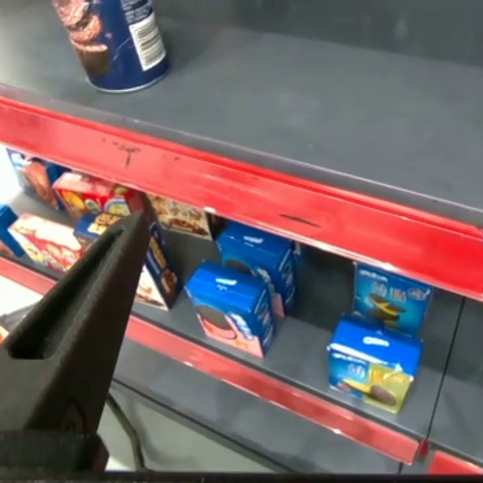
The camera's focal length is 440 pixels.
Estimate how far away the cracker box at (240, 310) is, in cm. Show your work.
Real size ≈ 12.6 cm
Opposite edges: (186, 288), (274, 324)
Size in pixels = √((274 − 186)² + (324 − 288)²) = 95 px
Distance = focal length × real size ÷ size in pixels = 440 × 12.6 ÷ 95 = 58.4 cm
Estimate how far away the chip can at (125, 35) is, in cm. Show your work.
Real size ≈ 6.0 cm
Opposite edges: (75, 50), (157, 27)
Size in pixels = √((157 − 75)² + (50 − 27)²) = 85 px
Distance = focal length × real size ÷ size in pixels = 440 × 6.0 ÷ 85 = 31.1 cm
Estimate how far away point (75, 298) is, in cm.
9.2
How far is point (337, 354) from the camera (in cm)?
49.6
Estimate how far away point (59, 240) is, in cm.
67.5
